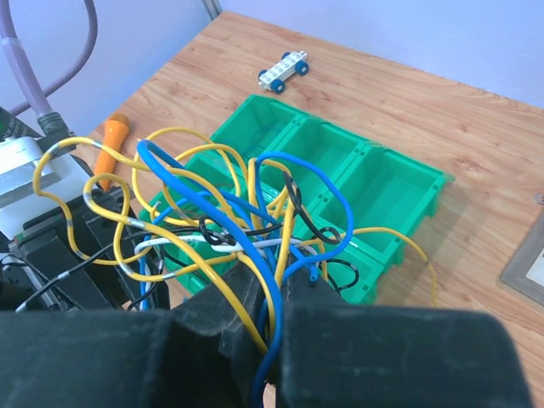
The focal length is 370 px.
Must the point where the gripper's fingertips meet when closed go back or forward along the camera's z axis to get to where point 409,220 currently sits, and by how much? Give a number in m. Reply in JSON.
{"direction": "forward", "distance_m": 0.298}

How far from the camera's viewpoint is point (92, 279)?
23.9 centimetres

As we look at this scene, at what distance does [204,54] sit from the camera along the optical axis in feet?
2.932

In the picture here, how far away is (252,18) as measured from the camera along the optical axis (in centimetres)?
91.1

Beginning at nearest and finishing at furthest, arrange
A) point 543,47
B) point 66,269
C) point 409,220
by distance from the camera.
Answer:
1. point 66,269
2. point 409,220
3. point 543,47

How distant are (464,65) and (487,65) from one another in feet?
0.126

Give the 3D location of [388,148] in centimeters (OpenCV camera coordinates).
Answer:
(17.9, -8.6, 55.1)

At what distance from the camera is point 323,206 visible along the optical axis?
494 mm

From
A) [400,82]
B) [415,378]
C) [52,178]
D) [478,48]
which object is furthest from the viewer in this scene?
[400,82]

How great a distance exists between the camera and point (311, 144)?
0.616m

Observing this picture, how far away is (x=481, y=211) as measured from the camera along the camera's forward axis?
0.503 meters

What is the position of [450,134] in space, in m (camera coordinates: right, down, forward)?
(0.291, -0.113, 0.579)

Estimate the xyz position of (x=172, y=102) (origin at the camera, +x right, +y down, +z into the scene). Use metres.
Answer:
(-0.224, -0.232, 0.838)

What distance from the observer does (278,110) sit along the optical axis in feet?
2.198

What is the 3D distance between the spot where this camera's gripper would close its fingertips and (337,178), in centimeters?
37.3

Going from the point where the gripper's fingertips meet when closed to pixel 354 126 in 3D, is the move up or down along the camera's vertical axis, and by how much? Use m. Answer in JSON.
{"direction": "up", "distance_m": 0.157}

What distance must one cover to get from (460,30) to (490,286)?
1.276 ft

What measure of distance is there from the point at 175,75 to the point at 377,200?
0.601 metres

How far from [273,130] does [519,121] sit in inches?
16.32

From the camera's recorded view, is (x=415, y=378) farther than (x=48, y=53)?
No

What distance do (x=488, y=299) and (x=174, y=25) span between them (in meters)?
0.915

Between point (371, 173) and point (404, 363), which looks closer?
point (404, 363)

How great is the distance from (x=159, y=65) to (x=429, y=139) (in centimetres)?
70.4

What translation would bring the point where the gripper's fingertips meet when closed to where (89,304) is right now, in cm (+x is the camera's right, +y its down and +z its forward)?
(-11.8, 4.8, 9.0)

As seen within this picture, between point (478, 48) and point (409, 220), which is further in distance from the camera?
point (478, 48)

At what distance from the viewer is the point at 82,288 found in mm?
236

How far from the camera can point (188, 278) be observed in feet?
1.785
